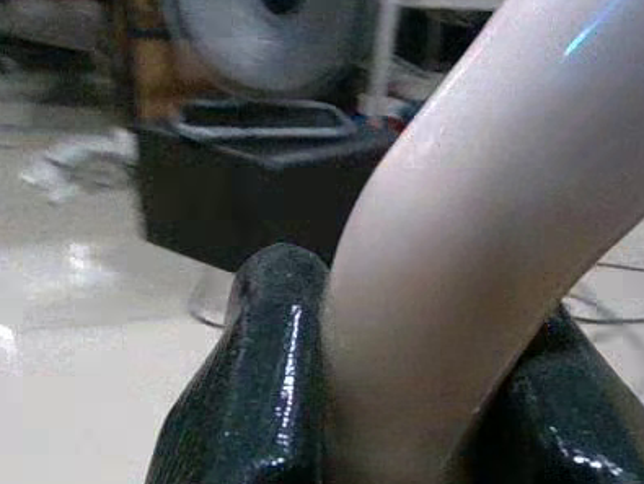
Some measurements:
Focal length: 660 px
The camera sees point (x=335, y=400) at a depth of 6.9 cm.
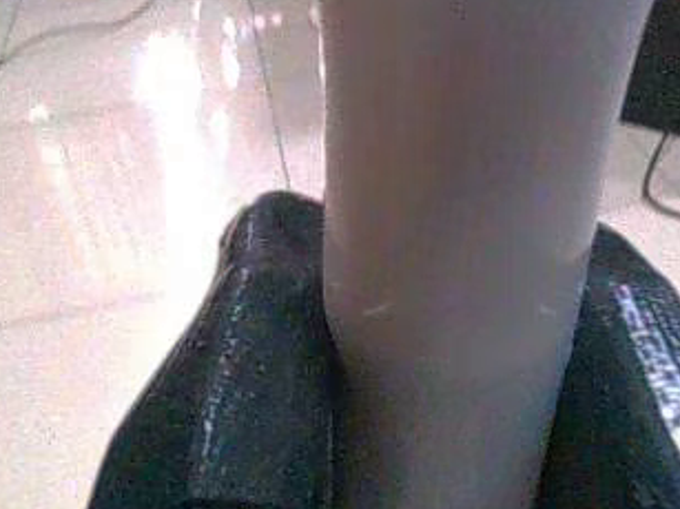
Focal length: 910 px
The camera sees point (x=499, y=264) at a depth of 6.1 cm.
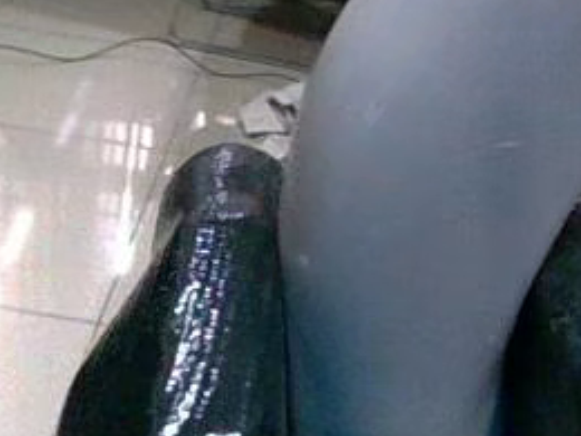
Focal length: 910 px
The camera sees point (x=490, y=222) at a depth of 6.3 cm.
